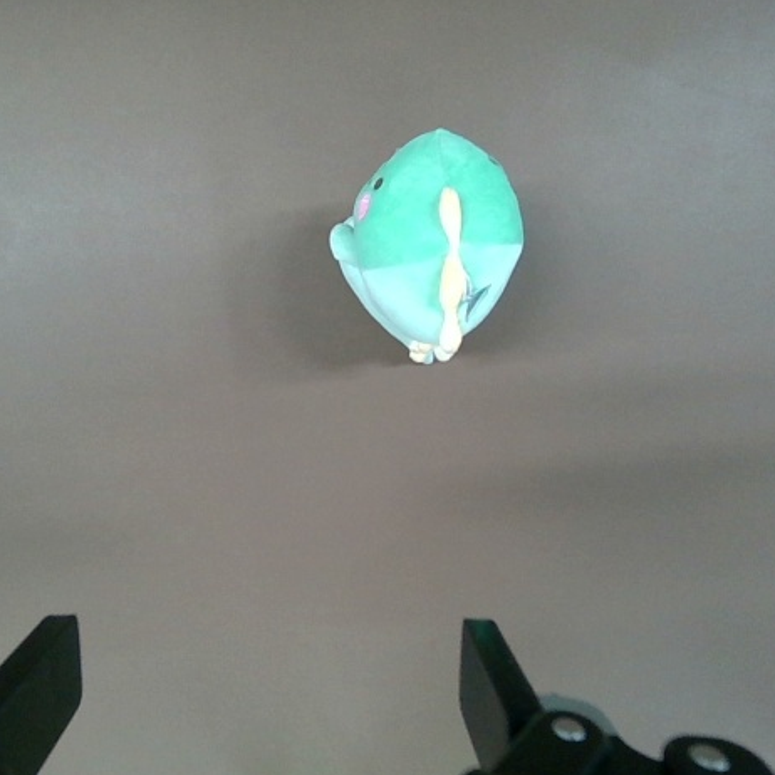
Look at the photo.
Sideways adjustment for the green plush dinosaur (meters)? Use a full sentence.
The sideways correction needed to align the end effector with the green plush dinosaur is 0.075 m right.
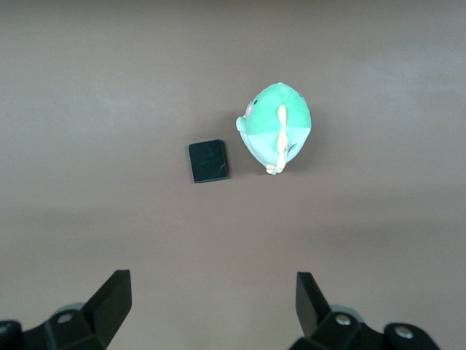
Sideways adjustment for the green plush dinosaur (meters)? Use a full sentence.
The sideways correction needed to align the end effector with the green plush dinosaur is 0.071 m right.
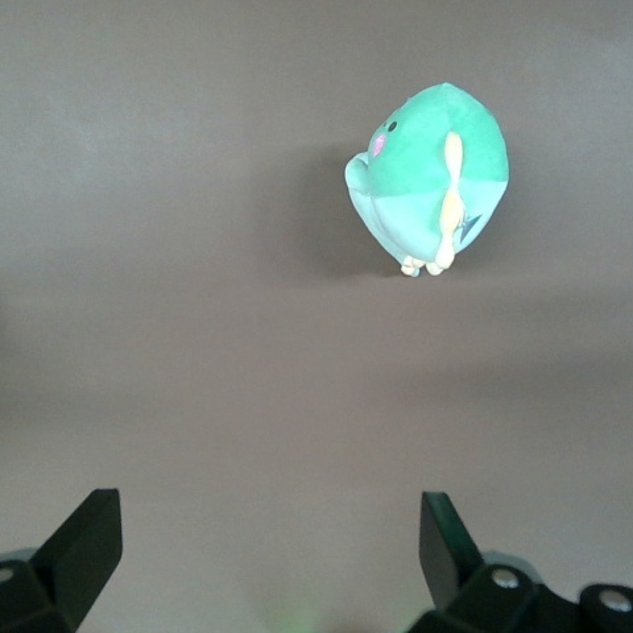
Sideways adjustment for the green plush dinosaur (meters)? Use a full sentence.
The sideways correction needed to align the end effector with the green plush dinosaur is 0.095 m right.
